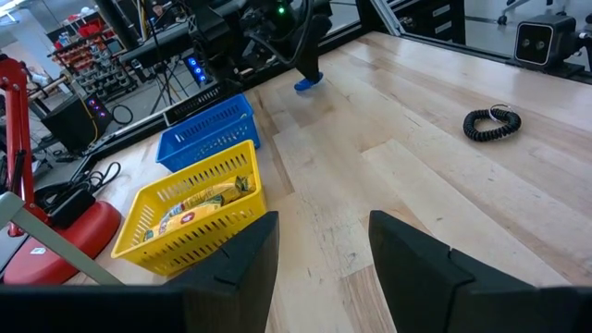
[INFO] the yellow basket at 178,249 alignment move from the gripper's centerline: 0.127 m to the left, 0.115 m down
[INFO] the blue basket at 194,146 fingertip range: 0.346 m
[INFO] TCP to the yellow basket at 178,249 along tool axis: 0.147 m
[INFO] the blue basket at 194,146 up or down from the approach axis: down
